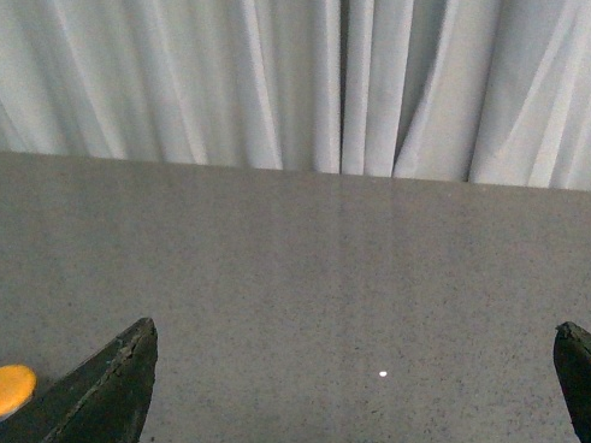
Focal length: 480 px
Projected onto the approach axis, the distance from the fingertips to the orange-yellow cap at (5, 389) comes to 12.4 cm.
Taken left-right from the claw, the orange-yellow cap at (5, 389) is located 19.8 cm to the left.
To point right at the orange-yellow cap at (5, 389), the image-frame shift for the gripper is down.
